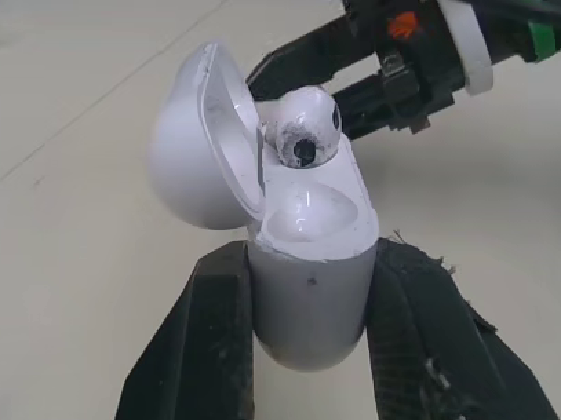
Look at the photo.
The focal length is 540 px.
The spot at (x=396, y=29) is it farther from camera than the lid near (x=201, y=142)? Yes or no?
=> yes
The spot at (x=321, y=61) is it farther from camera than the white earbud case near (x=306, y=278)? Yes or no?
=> yes
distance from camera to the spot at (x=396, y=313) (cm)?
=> 7.3
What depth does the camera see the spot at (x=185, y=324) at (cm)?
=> 7.0
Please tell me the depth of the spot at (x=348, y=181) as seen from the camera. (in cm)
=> 9.1
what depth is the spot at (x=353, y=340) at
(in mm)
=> 91
